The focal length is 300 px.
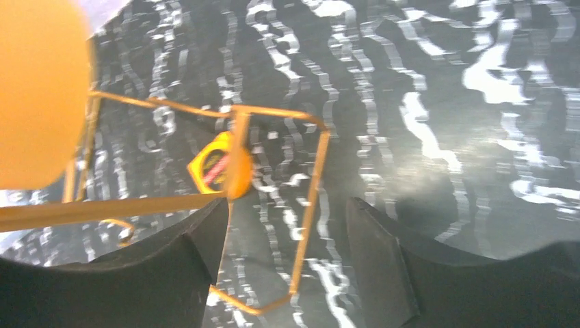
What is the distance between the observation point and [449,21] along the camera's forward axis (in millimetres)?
213

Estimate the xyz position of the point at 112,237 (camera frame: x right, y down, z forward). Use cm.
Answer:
(-22.7, 9.0, 37.5)

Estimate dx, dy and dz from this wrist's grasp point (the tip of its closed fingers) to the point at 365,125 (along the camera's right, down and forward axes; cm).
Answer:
(6.8, -5.1, 8.8)

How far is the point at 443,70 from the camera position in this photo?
21.3 cm

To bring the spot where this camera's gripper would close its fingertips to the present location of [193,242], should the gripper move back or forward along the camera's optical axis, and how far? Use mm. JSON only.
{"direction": "back", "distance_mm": 52}

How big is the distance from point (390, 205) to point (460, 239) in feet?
0.169

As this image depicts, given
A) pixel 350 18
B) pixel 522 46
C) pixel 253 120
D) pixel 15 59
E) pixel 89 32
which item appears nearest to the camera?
pixel 15 59

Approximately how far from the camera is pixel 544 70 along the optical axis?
0.187 metres

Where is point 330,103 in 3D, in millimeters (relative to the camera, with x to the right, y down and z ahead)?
(34, -54, 251)

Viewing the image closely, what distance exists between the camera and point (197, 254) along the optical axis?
3.98 inches

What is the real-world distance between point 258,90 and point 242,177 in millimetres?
85

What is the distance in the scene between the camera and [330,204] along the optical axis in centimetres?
24.7

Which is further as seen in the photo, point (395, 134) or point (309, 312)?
point (309, 312)

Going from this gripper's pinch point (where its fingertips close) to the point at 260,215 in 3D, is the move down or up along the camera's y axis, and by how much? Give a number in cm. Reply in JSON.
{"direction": "down", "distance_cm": 2.8}

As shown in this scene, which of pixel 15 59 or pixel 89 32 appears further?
pixel 89 32

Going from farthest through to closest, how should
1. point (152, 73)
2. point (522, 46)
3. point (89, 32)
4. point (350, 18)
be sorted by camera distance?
point (89, 32), point (152, 73), point (350, 18), point (522, 46)

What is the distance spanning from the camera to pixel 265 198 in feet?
0.904

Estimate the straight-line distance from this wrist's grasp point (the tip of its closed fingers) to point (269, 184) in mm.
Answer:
125

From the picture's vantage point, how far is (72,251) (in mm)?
414

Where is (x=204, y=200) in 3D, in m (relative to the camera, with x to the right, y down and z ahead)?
(-0.062, 0.024, 0.216)

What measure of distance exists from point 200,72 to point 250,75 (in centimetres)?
6.8

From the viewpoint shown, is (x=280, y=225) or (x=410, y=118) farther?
(x=280, y=225)

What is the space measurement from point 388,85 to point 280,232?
0.153 meters

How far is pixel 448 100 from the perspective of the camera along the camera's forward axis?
8.30 inches

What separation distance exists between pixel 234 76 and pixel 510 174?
24.8cm

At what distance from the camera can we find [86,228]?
0.401m
